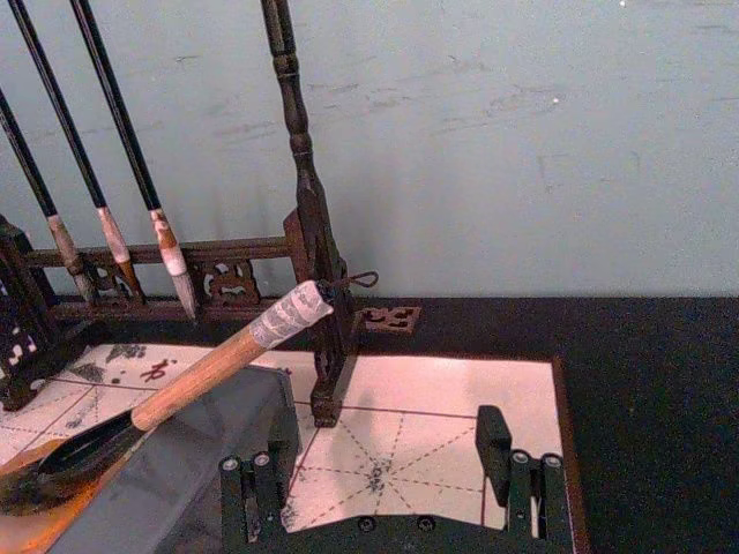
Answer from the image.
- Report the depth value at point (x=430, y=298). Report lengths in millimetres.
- It's 400 millimetres away.
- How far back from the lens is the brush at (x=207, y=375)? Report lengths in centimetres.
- It's about 18.6 centimetres away.
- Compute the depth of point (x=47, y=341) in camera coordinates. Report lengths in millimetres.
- 365 millimetres from the camera.
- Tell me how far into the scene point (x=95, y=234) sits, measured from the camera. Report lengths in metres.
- Looks like 0.476 metres.
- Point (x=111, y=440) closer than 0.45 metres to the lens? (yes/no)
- yes
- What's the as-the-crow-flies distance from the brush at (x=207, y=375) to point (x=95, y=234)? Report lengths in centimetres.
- I get 37.5 centimetres.
